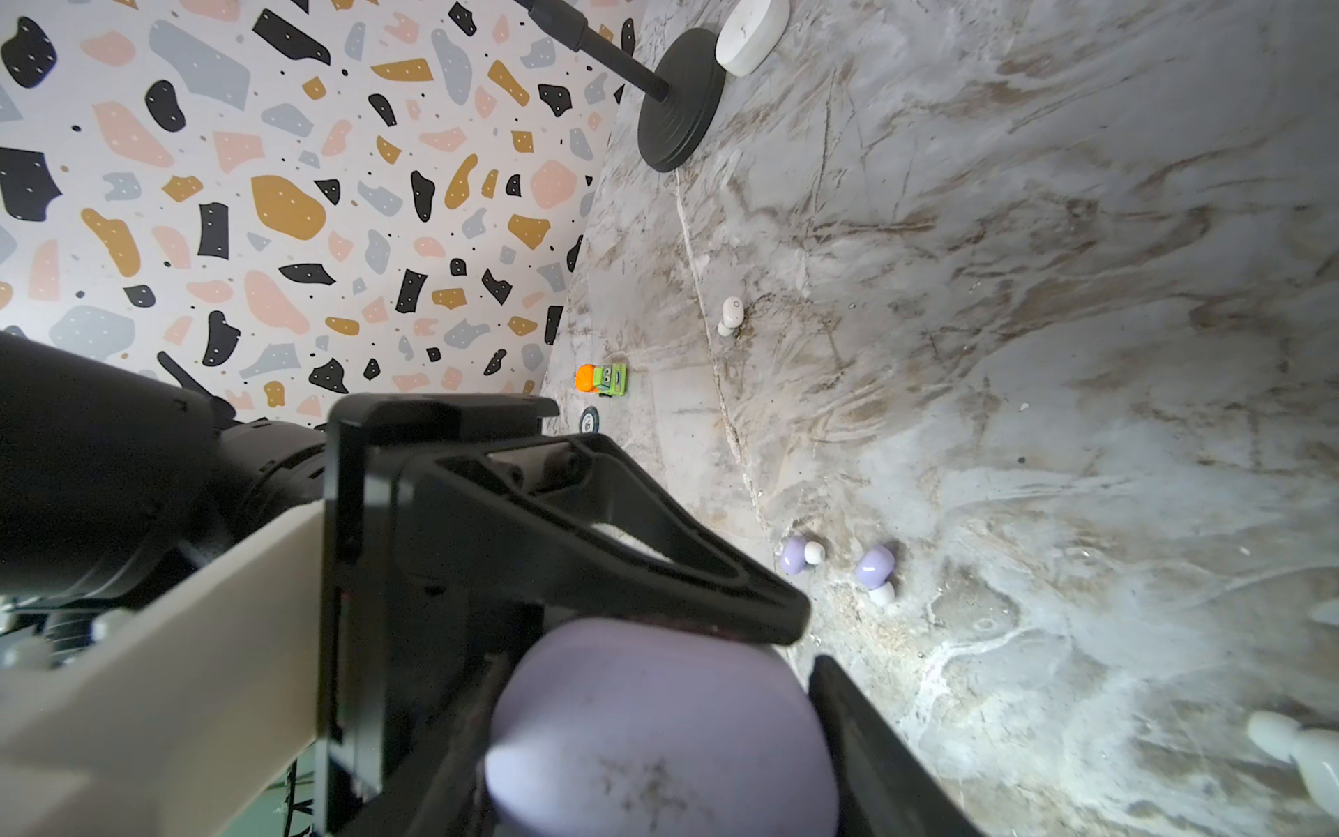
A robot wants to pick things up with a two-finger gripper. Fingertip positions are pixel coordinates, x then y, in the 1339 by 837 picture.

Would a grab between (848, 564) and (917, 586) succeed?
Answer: Yes

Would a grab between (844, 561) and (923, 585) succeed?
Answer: Yes

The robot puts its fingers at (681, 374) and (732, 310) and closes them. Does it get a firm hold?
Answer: No

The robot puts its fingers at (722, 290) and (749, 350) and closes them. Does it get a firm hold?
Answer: Yes

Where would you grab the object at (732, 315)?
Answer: [[707, 353], [766, 283]]

